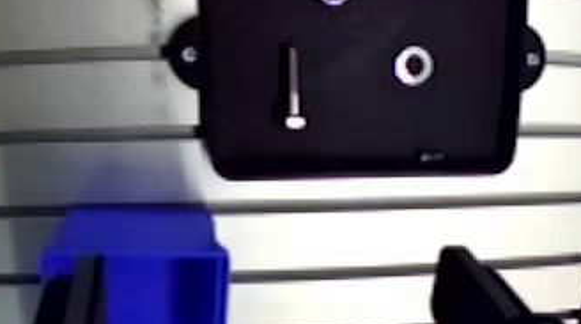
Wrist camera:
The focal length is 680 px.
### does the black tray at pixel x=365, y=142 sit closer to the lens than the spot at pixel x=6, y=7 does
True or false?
False

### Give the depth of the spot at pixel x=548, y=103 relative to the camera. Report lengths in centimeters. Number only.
44.5

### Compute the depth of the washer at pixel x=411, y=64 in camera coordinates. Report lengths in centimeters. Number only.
41.6

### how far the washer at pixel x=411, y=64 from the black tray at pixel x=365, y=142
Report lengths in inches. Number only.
2.2

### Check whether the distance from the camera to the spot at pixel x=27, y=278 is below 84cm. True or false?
True

